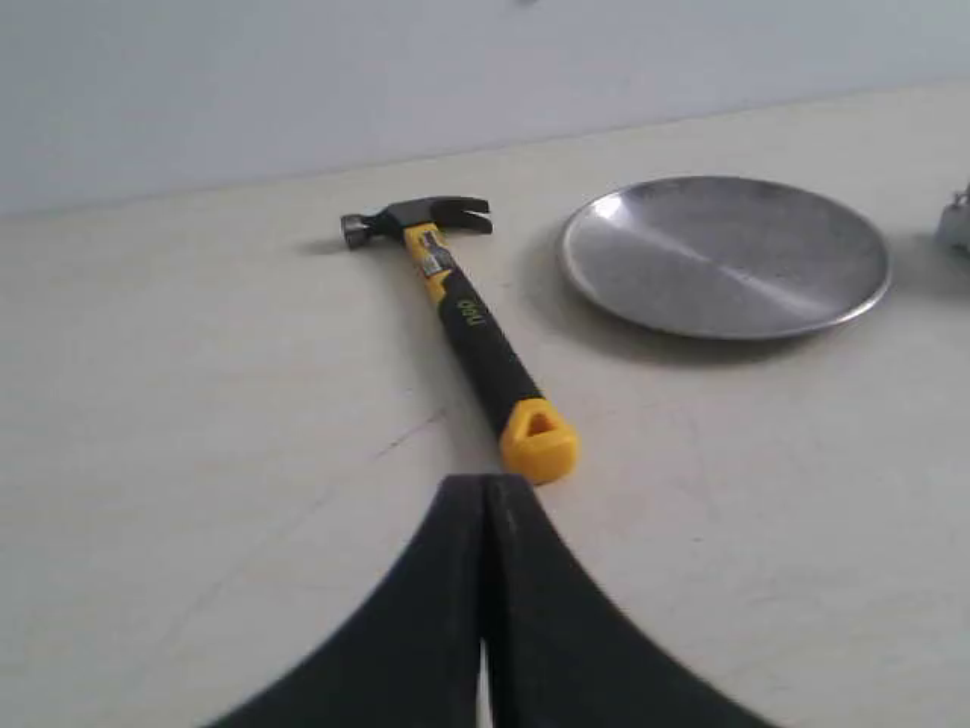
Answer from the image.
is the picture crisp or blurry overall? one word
blurry
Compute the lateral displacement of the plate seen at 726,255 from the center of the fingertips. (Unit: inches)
Right: 6.3 in
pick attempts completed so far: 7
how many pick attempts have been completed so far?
7 pick attempts
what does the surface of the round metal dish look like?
it's smooth and grey with shiny streaks of reflected light.
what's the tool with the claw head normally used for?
driving and pulling nails
